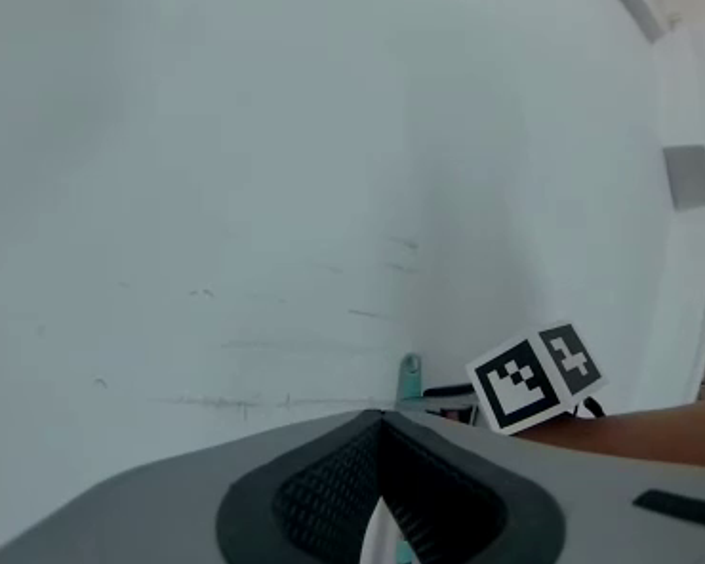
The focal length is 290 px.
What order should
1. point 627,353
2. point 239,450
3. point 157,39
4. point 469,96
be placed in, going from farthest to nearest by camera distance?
point 627,353
point 469,96
point 157,39
point 239,450

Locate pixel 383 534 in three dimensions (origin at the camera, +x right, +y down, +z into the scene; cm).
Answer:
(4.0, 37.8, 35.0)

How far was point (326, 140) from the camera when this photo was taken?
28.7cm

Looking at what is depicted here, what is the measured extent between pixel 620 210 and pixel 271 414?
781 millimetres

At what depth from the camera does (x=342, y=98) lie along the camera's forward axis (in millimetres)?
284

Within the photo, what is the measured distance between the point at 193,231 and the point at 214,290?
2.42 inches

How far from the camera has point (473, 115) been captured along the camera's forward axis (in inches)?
13.23

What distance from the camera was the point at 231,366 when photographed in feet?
0.954

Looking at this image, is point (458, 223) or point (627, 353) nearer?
point (458, 223)

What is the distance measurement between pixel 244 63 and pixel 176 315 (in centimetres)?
26.7

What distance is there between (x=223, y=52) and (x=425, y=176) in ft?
0.872

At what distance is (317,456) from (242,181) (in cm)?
26.4

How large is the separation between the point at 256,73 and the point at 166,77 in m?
0.093

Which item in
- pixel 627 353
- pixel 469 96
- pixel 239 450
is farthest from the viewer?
pixel 627 353

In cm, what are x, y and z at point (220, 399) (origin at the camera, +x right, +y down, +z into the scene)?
(-14.5, 12.8, 29.1)

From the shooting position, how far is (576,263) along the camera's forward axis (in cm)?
44.4

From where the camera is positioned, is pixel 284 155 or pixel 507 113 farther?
pixel 507 113

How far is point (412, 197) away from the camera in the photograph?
12.85 inches

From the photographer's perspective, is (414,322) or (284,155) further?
(414,322)

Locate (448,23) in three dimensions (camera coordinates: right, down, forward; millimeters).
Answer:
(128, -361, 303)

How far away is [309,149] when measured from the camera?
284mm

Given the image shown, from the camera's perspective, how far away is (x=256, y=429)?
1.008 feet

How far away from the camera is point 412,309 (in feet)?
1.136
